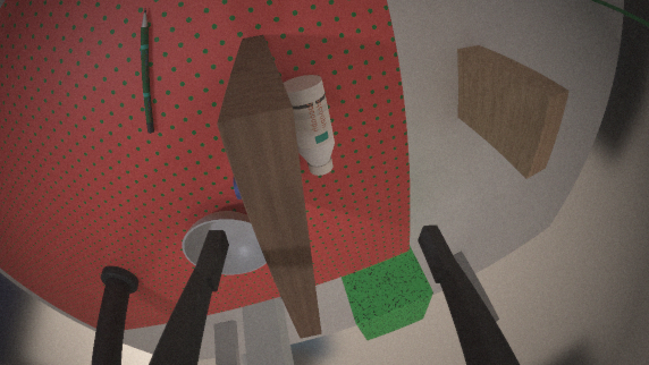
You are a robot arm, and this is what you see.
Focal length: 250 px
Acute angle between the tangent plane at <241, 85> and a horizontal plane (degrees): 90
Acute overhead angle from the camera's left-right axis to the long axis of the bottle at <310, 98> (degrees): 80
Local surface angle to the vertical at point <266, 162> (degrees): 90
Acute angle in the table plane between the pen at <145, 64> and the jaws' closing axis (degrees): 78
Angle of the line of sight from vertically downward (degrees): 42
